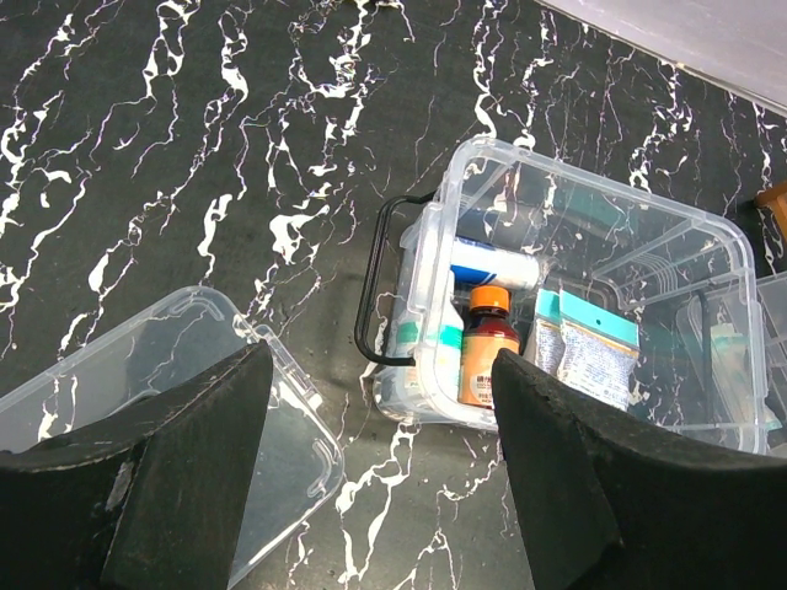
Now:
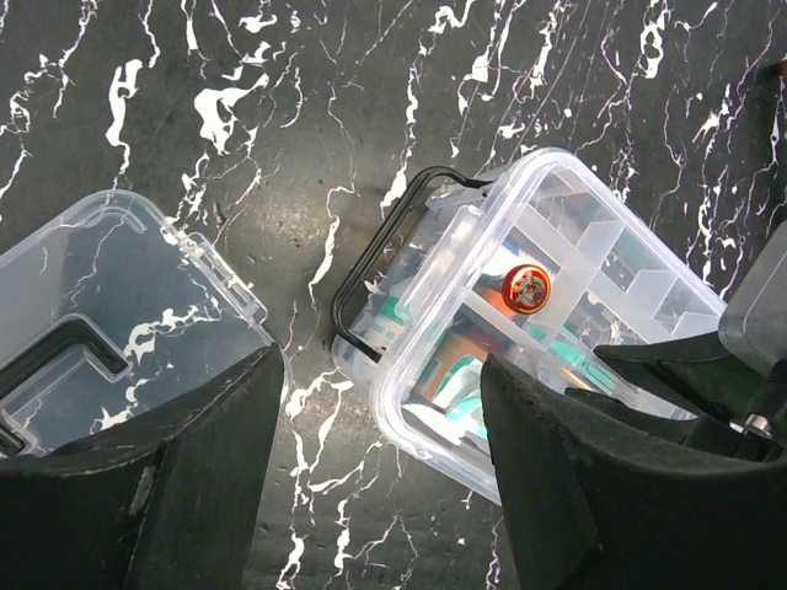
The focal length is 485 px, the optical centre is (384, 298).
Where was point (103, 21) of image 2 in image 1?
[208, 168]
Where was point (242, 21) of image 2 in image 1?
[311, 168]
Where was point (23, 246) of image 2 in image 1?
[116, 334]
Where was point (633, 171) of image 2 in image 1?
[647, 283]
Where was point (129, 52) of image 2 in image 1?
[224, 189]
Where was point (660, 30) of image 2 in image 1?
[645, 174]
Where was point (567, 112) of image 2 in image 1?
[578, 235]
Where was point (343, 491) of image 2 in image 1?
out of view
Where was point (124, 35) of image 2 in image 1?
[222, 177]
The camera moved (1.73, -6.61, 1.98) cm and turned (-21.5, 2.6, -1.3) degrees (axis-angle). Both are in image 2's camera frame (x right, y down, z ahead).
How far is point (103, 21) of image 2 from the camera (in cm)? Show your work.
In image 1: (208, 168)
Lens distortion: small
Corrected for the turn = (208, 168) rotated by (21.5, -2.6, 1.3) degrees = (149, -72)
Parallax in y = -72 - 21 = -93 px
Pixels from centre = -72 - 298 = -370 px
Depth = (focal length * move down - pixels from centre * move ahead) / parallax = (485 * (-6.61) - (-370) * 1.98) / (-93) = (-3205.85 - (-732.6)) / (-93) = -2473.25 / (-93) = 26.6 cm
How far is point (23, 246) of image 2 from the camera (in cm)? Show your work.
In image 1: (116, 334)
Lens distortion: small
Corrected for the turn = (116, 334) rotated by (21.5, -2.6, 1.3) degrees = (74, 139)
Parallax in y = 139 - 246 = -107 px
Pixels from centre = 139 - 298 = -159 px
Depth = (focal length * move down - pixels from centre * move ahead) / parallax = (485 * (-6.61) - (-159) * 1.98) / (-107) = (-3205.85 - (-314.82)) / (-107) = -2891.03 / (-107) = 27.0 cm
